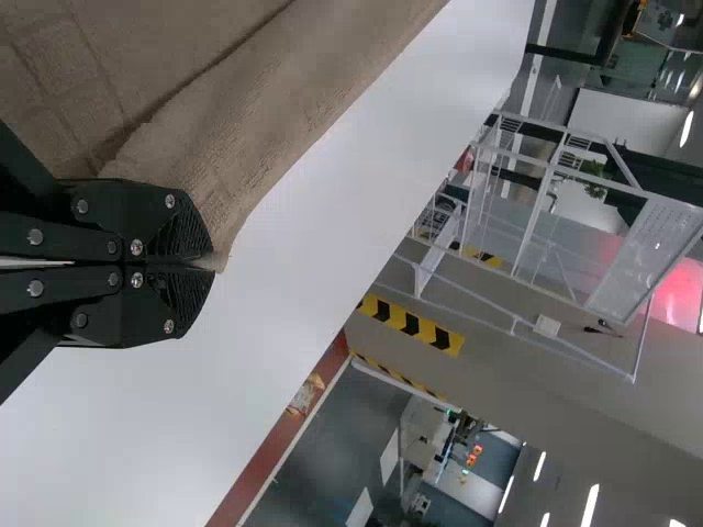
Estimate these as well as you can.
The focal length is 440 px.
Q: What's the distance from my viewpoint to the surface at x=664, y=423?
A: 1.99m.
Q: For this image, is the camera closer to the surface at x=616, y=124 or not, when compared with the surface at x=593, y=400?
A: no
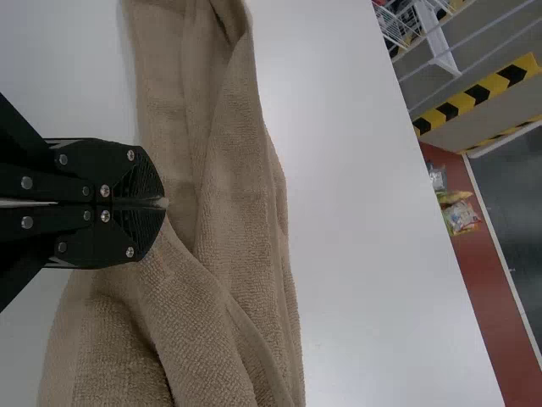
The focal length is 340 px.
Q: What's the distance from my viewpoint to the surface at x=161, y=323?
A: 0.19m.
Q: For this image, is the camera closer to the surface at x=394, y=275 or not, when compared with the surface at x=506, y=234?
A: yes
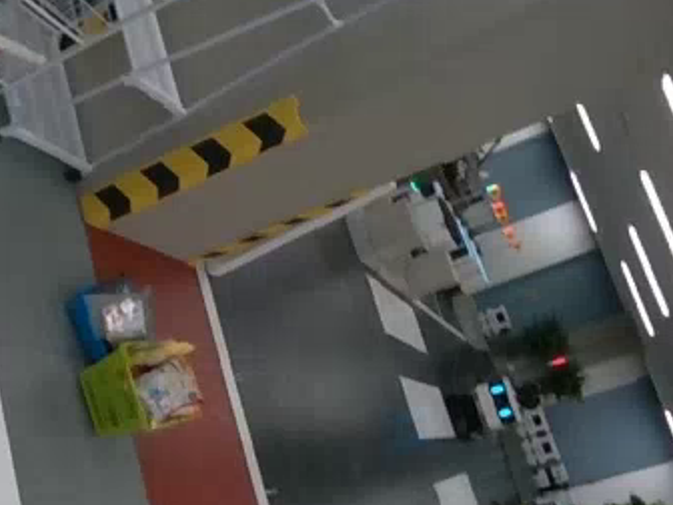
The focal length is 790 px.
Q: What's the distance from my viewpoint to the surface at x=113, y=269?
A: 2.64m.
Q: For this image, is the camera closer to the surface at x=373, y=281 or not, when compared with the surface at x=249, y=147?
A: no
